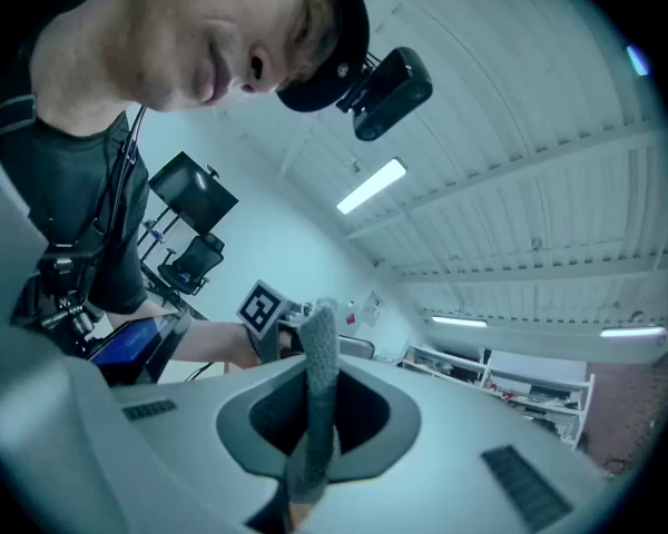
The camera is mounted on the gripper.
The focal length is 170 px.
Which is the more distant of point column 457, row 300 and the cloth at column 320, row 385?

point column 457, row 300

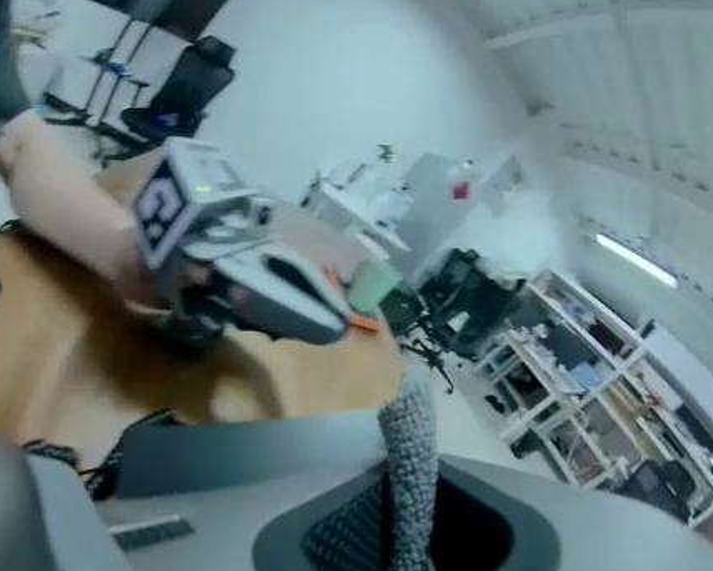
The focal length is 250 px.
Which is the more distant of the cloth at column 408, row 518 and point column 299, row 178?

point column 299, row 178

